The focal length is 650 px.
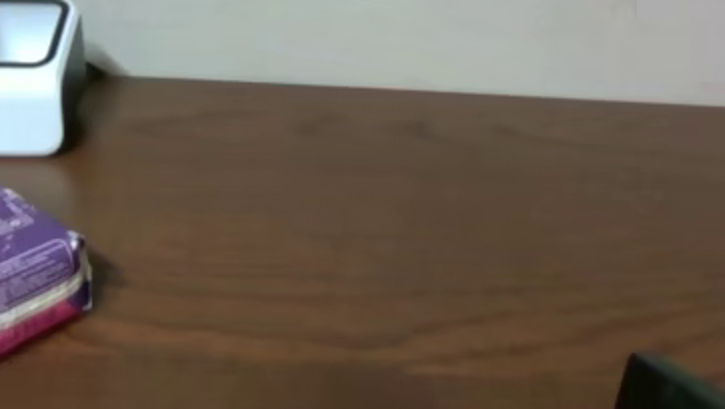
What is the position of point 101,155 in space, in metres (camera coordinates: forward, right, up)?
(0.471, -0.198, 0.037)

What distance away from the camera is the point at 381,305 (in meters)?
0.364

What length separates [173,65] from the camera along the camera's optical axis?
59.9 centimetres

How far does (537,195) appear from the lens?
0.482 m

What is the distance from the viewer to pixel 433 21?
1.966 ft

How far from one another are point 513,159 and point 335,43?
0.197 metres

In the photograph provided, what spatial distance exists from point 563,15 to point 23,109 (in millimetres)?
467

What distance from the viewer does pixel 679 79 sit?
0.651 metres

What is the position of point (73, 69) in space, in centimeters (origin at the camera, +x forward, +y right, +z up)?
(48.1, -22.7, 10.6)

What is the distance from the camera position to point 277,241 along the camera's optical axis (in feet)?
1.325

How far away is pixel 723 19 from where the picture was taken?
0.623 meters

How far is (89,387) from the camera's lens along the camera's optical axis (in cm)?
29.1

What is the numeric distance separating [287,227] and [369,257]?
0.058 m

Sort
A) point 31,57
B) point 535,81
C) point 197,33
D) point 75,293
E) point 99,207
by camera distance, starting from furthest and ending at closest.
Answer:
point 535,81 > point 197,33 > point 31,57 > point 99,207 > point 75,293

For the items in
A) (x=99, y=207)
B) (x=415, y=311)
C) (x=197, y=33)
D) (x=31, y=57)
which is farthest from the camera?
(x=197, y=33)

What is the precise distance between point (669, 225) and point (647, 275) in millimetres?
68

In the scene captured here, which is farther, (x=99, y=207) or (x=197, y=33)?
(x=197, y=33)

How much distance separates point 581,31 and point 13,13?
1.616 ft

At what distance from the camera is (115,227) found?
0.397m

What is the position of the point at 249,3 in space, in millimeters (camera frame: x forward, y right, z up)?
(574, -103, 182)

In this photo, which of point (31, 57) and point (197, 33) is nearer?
point (31, 57)

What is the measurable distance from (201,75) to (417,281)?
33.5cm

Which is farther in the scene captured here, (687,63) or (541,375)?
(687,63)
